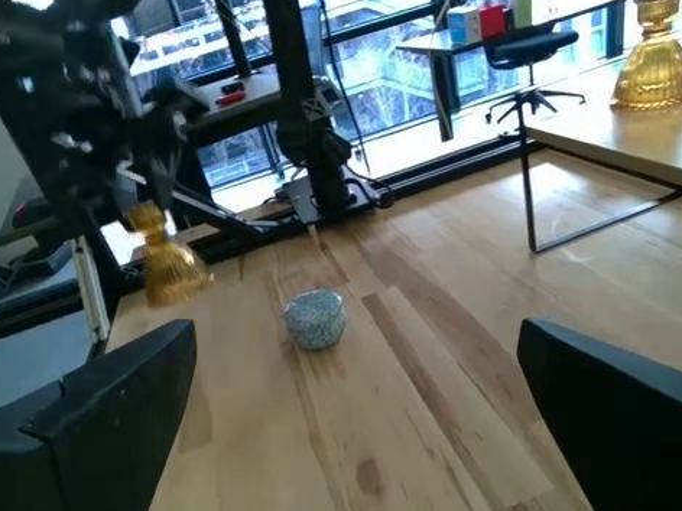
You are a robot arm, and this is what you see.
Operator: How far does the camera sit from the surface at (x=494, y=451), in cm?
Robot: Approximately 33.4 centimetres.
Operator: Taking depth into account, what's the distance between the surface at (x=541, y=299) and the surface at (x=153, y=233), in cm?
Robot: Somewhere around 37.3 centimetres.
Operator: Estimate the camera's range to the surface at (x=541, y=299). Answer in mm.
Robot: Estimated at 464 millimetres.
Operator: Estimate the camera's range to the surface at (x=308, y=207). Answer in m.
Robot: Somewhere near 0.751 metres.
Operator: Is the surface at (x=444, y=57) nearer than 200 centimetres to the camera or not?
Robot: no
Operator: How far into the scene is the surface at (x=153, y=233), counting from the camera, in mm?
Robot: It's 413 millimetres away.
